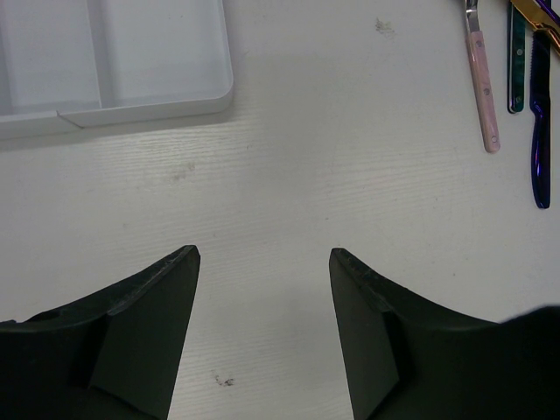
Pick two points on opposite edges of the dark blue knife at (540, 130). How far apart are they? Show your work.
Real span ≈ 17.4 cm
Opposite edges: (540, 31), (540, 207)
Span in pixels = 207 - 31 = 176 px
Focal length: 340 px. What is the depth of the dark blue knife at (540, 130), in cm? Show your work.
Depth = focal length · real span / span in pixels = 340 · 17.4 / 176 = 33.6 cm
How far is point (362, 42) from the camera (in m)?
0.317
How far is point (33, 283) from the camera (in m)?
0.280
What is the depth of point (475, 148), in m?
0.329
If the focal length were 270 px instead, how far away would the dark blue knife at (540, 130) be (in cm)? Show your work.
Depth = focal length · real span / span in pixels = 270 · 17.4 / 176 = 26.7 cm
